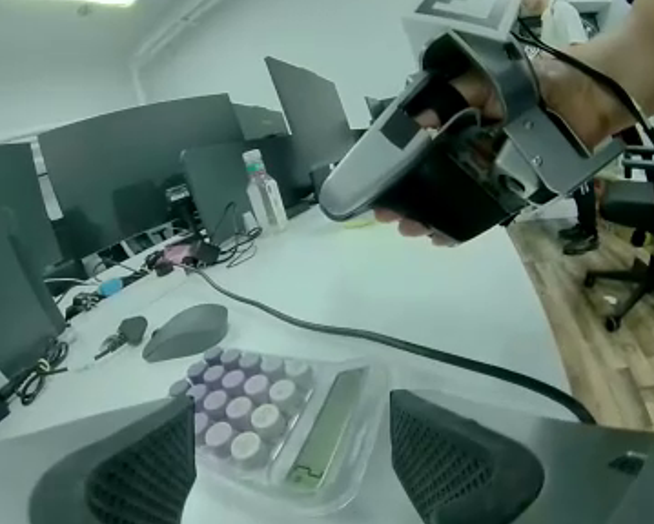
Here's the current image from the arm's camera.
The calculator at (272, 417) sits 13.3 centimeters from the camera.
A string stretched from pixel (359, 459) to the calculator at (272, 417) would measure 5.0 centimeters.
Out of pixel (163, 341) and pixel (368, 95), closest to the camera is pixel (163, 341).
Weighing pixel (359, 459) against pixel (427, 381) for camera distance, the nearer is pixel (359, 459).
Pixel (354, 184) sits 16.4 centimeters from the camera.
